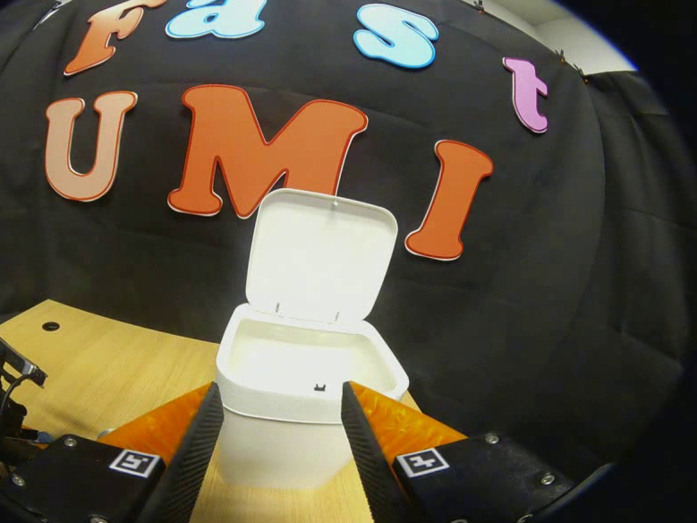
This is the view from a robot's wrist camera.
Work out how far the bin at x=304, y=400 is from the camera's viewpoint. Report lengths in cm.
21 cm
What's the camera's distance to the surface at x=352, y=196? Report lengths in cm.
54 cm
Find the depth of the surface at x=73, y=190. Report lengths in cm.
41 cm
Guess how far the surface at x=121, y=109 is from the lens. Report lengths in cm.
36 cm
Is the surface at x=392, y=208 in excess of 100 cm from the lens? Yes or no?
no
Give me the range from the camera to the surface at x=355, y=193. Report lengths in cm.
54 cm
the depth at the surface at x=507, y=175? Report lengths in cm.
57 cm
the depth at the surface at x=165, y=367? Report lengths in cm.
50 cm
